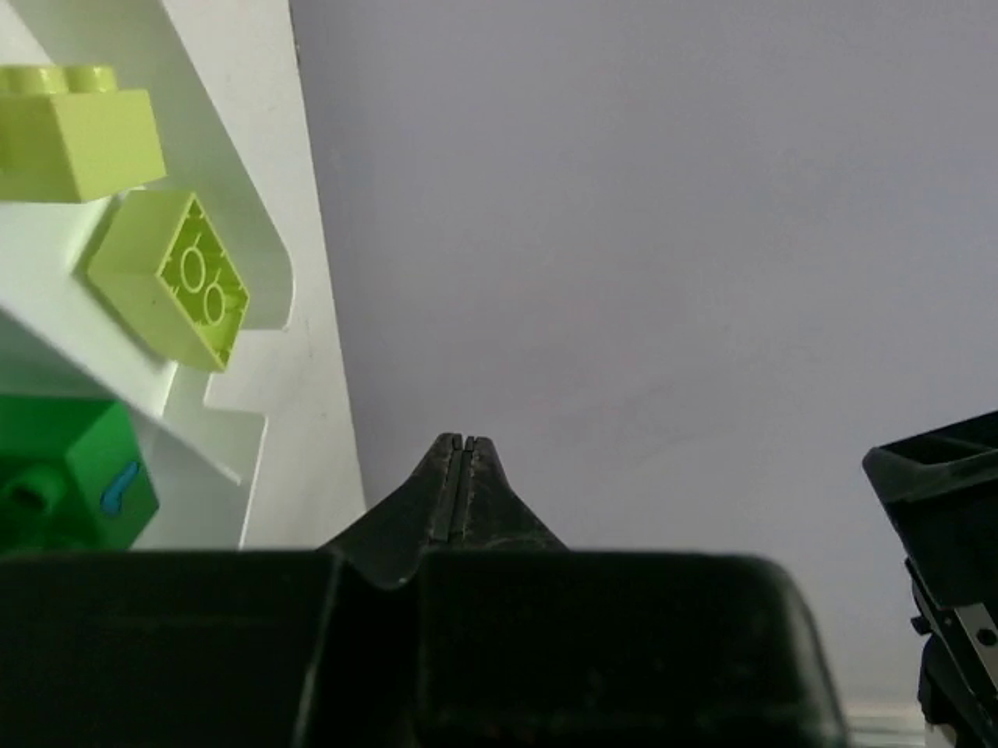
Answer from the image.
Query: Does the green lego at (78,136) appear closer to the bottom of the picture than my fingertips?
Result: No.
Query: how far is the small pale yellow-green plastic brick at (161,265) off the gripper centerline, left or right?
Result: Estimate: 3.1 in left.
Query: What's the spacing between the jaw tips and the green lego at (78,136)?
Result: The fingertips are 4.0 in from the green lego at (78,136).
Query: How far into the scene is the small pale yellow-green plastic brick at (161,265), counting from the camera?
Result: It's 6.2 in away.
